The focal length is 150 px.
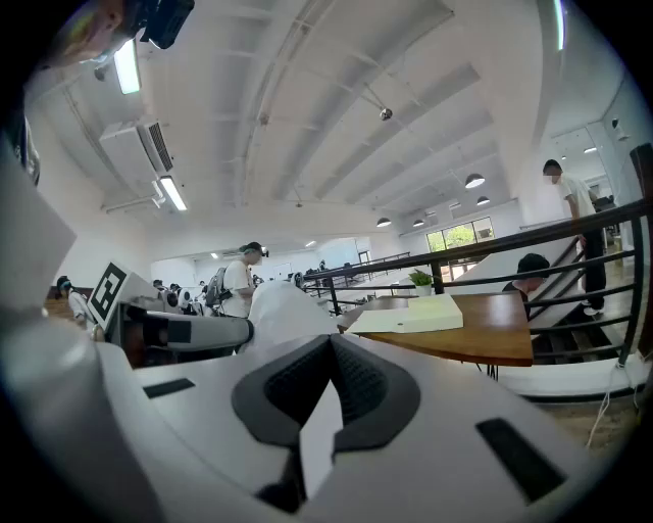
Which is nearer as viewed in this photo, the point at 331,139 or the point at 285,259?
the point at 331,139

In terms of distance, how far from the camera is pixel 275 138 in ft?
7.799

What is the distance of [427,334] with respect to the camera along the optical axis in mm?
512

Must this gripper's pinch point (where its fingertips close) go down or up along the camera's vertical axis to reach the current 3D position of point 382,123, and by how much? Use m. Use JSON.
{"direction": "up", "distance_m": 2.813}

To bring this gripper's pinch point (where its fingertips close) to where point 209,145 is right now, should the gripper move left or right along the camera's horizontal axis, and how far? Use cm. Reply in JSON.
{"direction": "left", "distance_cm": 213.4}

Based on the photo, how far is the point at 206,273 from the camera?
13.927 feet

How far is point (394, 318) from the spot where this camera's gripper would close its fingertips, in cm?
78.4

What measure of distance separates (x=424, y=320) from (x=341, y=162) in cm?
400.8

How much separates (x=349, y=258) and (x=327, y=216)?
1766 millimetres

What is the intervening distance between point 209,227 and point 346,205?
4.441 metres

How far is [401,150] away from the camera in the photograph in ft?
10.386

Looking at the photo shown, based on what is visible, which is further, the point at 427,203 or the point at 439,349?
the point at 427,203

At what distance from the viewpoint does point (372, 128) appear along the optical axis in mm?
2551

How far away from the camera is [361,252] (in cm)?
564.8

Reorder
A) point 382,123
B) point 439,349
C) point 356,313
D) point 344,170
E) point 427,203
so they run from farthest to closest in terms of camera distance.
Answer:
point 427,203 → point 344,170 → point 382,123 → point 356,313 → point 439,349

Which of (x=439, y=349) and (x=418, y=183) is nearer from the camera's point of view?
(x=439, y=349)

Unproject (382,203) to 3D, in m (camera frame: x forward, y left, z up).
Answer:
(5.551, -2.000, 2.133)

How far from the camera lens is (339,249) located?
18.656ft

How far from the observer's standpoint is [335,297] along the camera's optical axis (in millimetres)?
2058

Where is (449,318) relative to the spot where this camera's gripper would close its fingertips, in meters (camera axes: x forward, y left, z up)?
(0.377, -0.465, -0.171)

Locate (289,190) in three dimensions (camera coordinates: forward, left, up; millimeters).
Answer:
(3972, 1114, 1902)

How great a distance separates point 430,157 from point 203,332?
5.070m

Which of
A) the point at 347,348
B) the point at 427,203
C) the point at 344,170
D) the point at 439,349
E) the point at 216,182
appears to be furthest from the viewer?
the point at 427,203

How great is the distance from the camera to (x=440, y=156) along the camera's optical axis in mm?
3178

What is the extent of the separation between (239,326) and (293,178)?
4.170 m

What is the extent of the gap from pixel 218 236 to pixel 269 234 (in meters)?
1.468

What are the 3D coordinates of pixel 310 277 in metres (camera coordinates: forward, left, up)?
(2.473, 0.308, -0.287)
